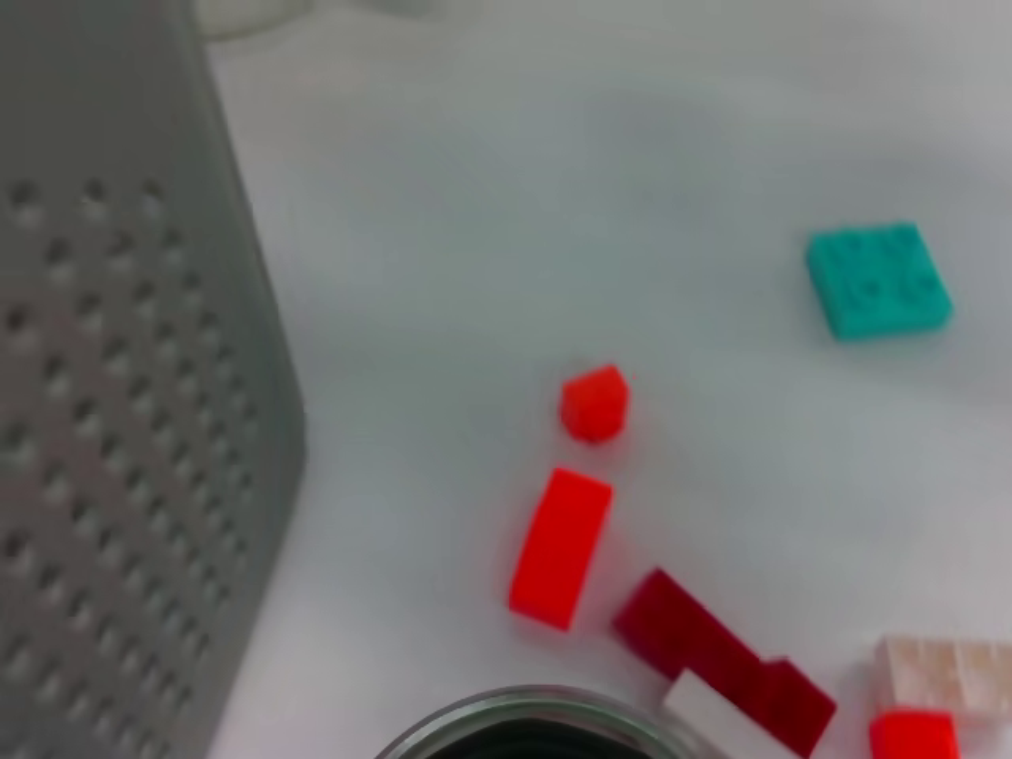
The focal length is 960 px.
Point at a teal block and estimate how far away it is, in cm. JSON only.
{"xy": [878, 280], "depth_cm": 27.2}
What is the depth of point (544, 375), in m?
0.27
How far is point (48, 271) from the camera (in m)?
0.12
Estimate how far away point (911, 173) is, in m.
0.31
